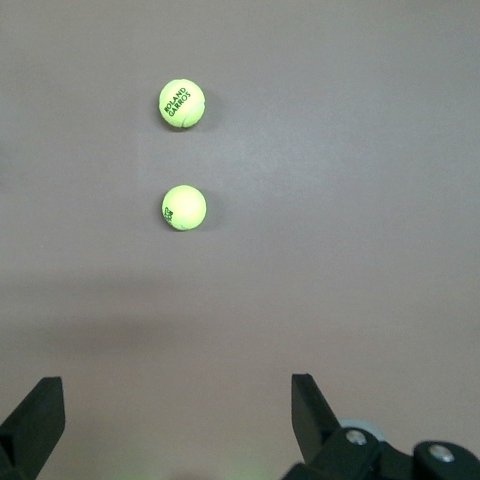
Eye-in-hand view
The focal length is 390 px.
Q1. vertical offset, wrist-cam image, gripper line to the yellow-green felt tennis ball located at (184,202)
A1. Up: 70 mm

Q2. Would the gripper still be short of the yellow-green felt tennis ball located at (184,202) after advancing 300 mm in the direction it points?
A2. Yes

